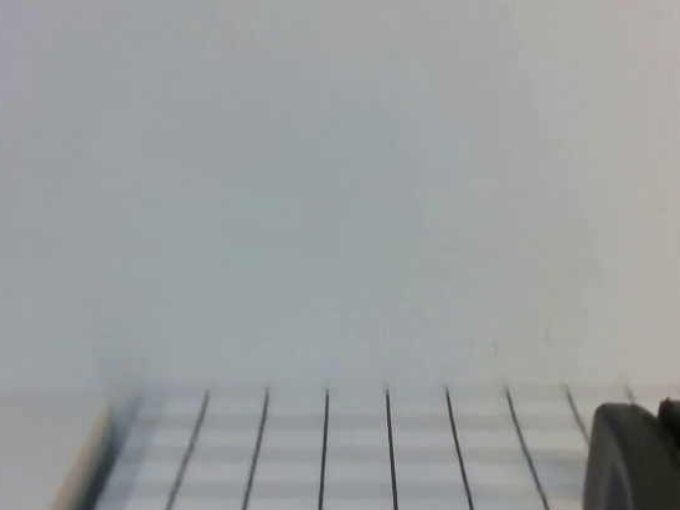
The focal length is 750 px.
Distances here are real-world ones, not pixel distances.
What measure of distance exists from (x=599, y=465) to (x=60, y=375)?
1.915ft

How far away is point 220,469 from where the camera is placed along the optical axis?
521 mm

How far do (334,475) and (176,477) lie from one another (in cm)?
10.6

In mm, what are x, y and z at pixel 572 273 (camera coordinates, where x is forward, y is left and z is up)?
(602, -187, -15)

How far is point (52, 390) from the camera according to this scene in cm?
62.7

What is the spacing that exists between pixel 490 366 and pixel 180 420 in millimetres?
255

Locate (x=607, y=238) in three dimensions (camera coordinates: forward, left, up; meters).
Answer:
(0.592, -0.211, 0.013)

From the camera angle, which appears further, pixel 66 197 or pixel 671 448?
pixel 66 197

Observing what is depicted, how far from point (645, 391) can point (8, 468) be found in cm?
48.8

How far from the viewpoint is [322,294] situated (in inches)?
23.76

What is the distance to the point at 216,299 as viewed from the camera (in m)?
0.604

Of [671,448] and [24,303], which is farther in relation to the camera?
[24,303]

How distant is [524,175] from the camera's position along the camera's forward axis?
0.571 meters

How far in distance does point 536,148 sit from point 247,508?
1.074 ft

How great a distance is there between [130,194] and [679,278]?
0.436m

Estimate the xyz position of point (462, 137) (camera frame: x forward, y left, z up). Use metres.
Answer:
(0.558, -0.090, 0.087)

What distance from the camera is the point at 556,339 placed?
2.043ft

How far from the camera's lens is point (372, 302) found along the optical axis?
60.8 centimetres

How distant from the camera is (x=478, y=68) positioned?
53.9 centimetres

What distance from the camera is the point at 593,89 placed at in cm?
54.7

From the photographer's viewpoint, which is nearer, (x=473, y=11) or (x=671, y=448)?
(x=671, y=448)
